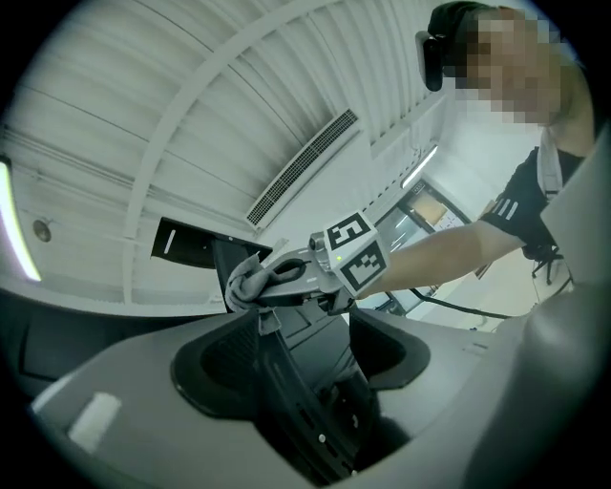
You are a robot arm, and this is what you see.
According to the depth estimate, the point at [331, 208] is 2.50 m from the camera.
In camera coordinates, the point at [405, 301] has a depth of 2.79 m.
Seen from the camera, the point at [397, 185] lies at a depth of 3.02 m.
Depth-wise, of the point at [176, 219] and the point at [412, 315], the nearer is the point at [176, 219].
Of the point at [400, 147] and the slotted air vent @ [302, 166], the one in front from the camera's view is the slotted air vent @ [302, 166].
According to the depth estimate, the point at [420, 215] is 2.98 m from the camera.
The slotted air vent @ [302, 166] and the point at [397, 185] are 3.01 m apart.
